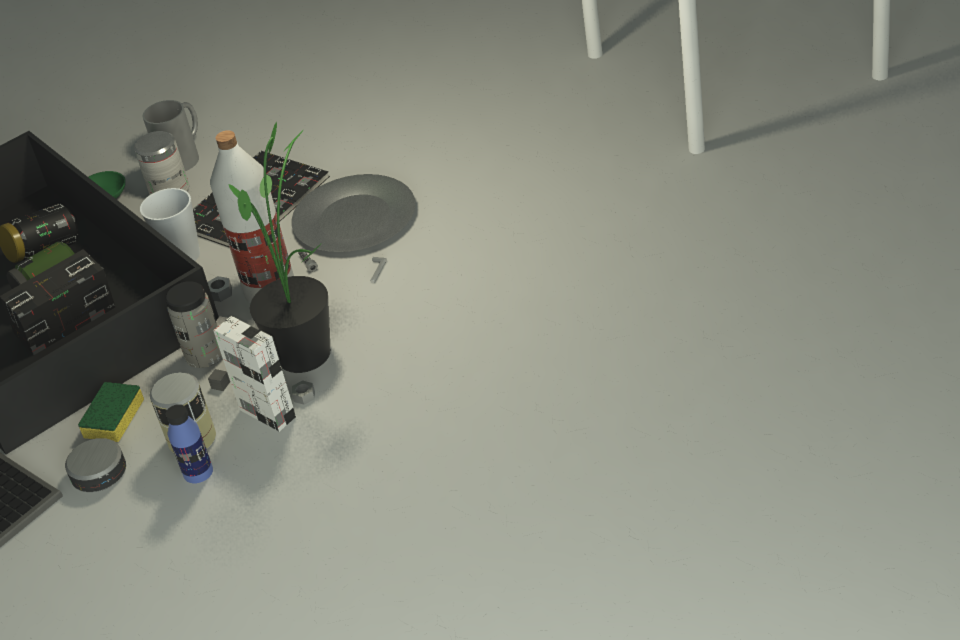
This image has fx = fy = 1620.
Need depth of the bottle located at [238, 230] from the camera. A rough figure will do.
Answer: 8 ft.
Quick one: depth of the sponge located at [111, 411]? A rough figure will do.
Answer: 8 ft.
Between the spot at [15, 185] and the jar located at [193, 324], what's closest to the camera?
Answer: The jar located at [193, 324].
I want to know how far the sponge located at [111, 411] is from the nut located at [220, 288]. A rough figure will do.
Answer: 1 ft.
quick check: the spot at [45, 249] or the spot at [217, 614] closer to cam?
Answer: The spot at [217, 614].
